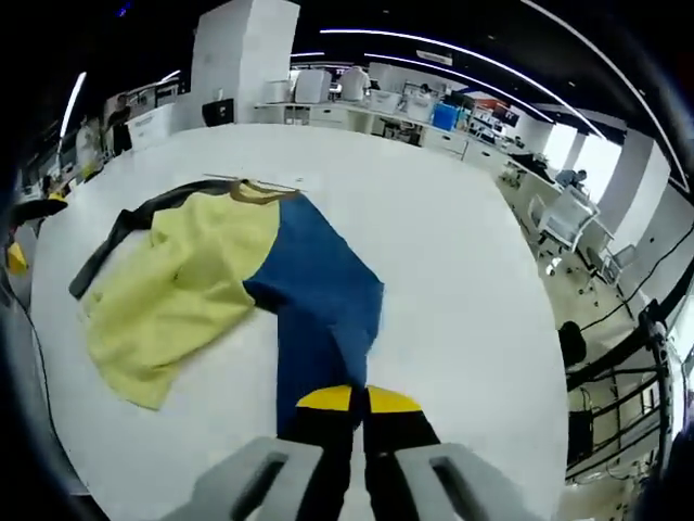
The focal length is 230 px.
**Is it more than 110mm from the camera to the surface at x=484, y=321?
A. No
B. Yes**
B.

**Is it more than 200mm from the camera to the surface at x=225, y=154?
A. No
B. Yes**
B.

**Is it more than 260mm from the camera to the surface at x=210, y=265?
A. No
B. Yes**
A.

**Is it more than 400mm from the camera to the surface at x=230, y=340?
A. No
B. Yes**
A.

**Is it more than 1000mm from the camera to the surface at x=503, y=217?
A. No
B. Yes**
A.

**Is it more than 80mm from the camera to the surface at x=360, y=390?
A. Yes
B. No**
A.

